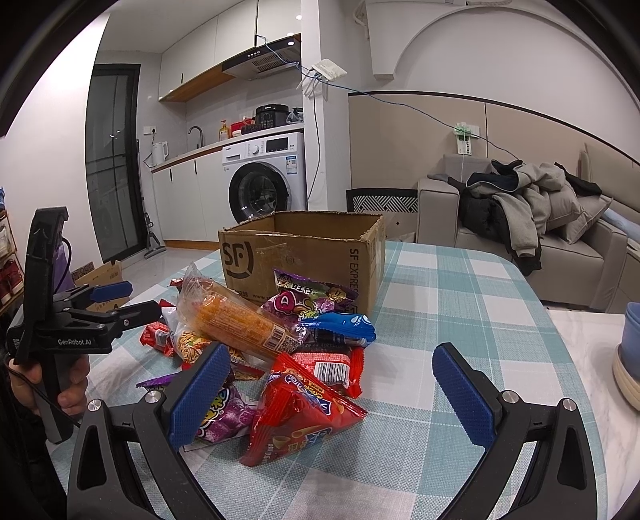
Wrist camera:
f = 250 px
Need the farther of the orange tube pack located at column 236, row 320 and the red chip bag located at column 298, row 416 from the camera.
orange tube pack

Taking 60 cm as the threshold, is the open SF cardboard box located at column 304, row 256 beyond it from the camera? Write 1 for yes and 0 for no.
0

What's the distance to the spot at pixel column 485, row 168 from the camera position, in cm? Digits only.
140.6

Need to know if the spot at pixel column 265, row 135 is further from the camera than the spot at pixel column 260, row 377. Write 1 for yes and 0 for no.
1

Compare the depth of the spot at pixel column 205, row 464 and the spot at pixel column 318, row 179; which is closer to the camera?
spot at pixel column 205, row 464

